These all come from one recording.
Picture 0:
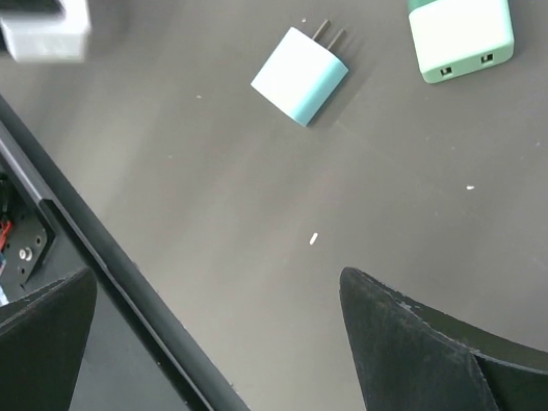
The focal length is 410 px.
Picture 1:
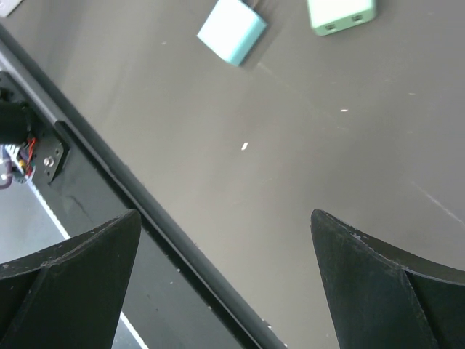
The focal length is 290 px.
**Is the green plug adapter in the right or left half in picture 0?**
Right.

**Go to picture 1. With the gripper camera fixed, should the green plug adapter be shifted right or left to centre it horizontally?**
Left.

